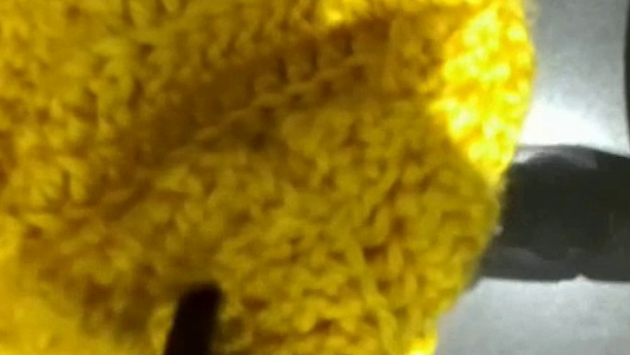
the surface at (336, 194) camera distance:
152 millimetres
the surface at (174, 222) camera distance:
152 millimetres
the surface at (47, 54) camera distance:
158 millimetres
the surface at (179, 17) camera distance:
155 millimetres
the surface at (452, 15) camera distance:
157 millimetres
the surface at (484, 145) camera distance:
160 millimetres
